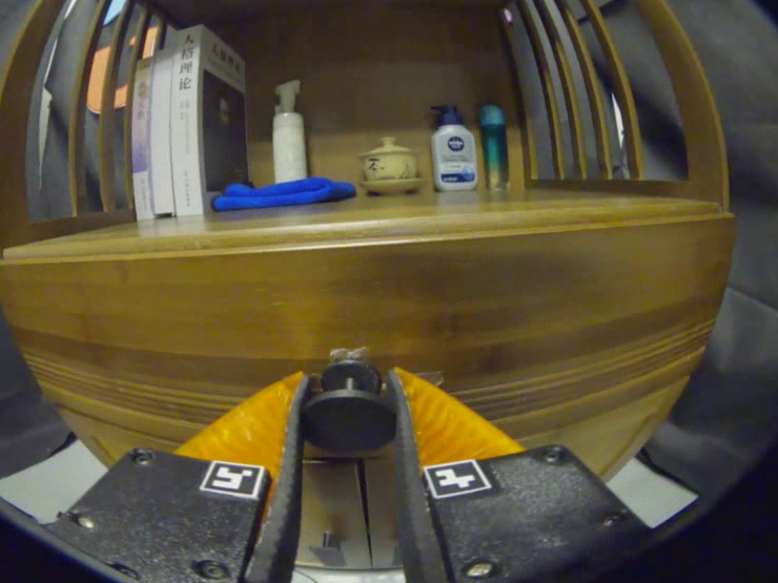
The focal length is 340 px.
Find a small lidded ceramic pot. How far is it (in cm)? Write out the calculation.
Pixel: (390, 164)
Edge pixels: (361, 167), (418, 163)
Size in the image = √((418 − 361)² + (167 − 163)²) = 57 px
Actual size ≈ 7.3 cm
Distance from the camera = focal length × actual size / size in the image = 340 × 7.3 / 57 = 43.5 cm
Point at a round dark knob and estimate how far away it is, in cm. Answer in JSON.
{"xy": [348, 414], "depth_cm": 10.3}
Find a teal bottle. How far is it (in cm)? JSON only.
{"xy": [493, 134], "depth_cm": 43.9}
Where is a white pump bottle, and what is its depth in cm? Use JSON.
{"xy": [289, 134], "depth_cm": 42.6}
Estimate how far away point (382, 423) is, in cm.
10.2
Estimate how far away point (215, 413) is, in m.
0.15
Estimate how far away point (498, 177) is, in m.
0.45
